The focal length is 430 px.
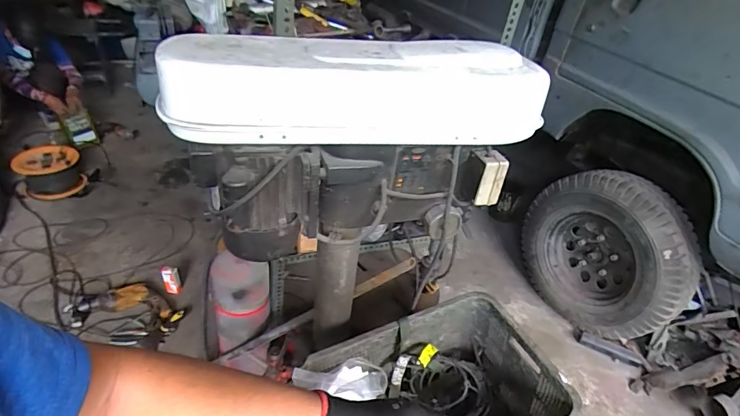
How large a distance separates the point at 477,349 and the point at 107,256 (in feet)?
5.411

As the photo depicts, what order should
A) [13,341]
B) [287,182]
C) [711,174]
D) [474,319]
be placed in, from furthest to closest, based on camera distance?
1. [711,174]
2. [474,319]
3. [287,182]
4. [13,341]

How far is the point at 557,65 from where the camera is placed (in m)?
1.745

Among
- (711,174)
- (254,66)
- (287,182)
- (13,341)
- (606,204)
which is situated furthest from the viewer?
(606,204)

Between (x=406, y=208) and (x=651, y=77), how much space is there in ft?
3.533

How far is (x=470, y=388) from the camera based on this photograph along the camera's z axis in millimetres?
945

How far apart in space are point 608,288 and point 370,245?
1.075 meters

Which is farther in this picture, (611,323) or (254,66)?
(611,323)

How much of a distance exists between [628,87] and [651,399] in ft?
3.797

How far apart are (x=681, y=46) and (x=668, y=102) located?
17.5 centimetres

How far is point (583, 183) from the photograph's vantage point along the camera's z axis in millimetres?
1692

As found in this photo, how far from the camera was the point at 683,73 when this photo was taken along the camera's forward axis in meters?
1.328

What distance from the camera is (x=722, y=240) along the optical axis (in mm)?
1294

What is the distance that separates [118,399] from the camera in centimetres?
34.1

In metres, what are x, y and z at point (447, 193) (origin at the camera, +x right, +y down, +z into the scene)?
(0.162, -0.030, 0.890)

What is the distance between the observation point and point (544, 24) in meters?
1.840

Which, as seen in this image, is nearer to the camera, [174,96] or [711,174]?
[174,96]

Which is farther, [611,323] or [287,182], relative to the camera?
[611,323]

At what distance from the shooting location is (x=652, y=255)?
59.62 inches

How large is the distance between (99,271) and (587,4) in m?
2.202

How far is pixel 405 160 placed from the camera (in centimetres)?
82.4

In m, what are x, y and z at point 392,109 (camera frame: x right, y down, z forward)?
(0.037, -0.160, 0.708)

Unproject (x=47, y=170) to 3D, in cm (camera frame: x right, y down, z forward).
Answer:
(-158.5, -18.1, 213.0)
